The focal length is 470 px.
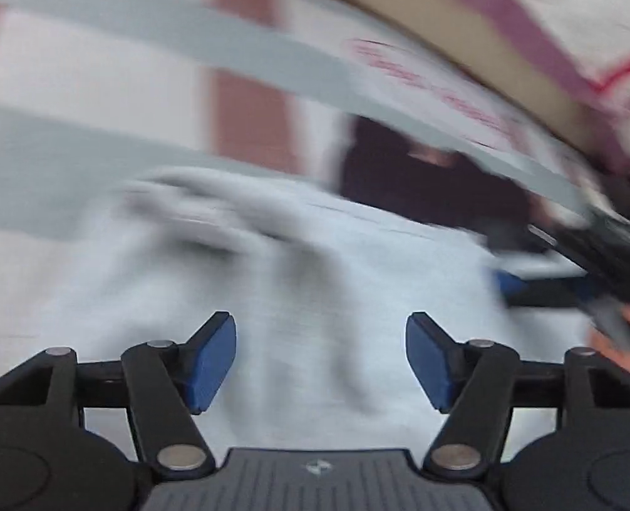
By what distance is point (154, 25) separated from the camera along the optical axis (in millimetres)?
270

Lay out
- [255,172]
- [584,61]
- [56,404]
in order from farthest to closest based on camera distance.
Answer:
[584,61] > [255,172] > [56,404]

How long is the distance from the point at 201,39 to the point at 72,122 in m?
0.122

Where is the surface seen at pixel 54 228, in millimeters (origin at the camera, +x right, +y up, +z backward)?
(-118, 11, -191)

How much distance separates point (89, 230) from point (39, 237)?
0.080ft

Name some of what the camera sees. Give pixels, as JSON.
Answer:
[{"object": "pale grey garment", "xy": [310, 278]}]

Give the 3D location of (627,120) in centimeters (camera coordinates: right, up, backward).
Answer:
(58.0, 23.9, -70.6)

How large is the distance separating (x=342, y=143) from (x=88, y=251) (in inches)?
8.25

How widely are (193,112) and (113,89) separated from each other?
5.1cm

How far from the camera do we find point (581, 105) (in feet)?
2.178

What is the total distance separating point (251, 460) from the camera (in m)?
0.062

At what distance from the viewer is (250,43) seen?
32.2 centimetres

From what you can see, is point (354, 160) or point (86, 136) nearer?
point (86, 136)

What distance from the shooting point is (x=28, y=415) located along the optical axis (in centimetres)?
6.5

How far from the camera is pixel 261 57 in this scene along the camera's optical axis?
323 mm

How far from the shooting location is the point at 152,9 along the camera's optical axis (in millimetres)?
274

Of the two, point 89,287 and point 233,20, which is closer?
point 89,287

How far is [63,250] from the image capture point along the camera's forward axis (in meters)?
0.190
